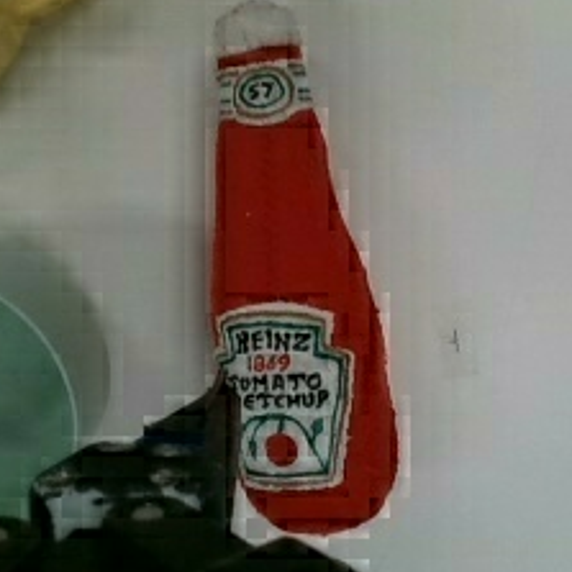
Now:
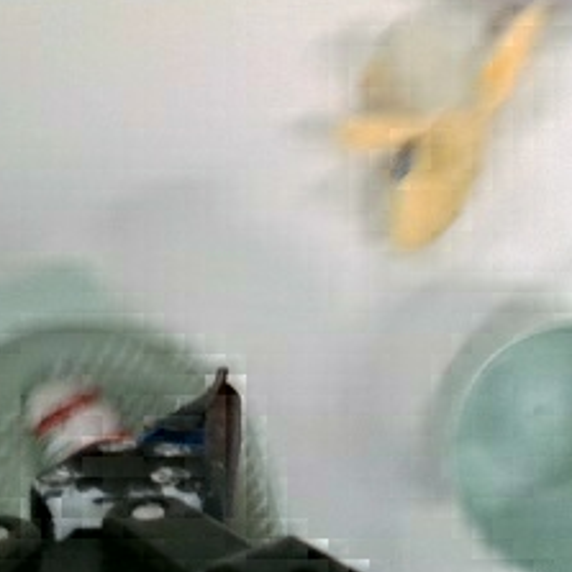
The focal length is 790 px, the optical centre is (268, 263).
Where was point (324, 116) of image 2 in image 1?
out of view
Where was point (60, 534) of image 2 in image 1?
on the gripper
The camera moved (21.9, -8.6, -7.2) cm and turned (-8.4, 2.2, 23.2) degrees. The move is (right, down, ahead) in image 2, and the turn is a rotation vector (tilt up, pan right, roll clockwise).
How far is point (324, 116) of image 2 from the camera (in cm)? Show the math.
In image 1: out of view, so can't triangulate
Depth by eye ~ 42.8 cm
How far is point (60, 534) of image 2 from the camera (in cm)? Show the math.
In image 1: it moves with the camera, so can't triangulate
Depth by eye ~ 9.9 cm
